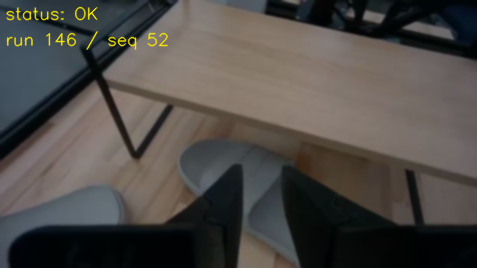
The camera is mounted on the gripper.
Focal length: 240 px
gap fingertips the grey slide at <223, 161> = 7.7in
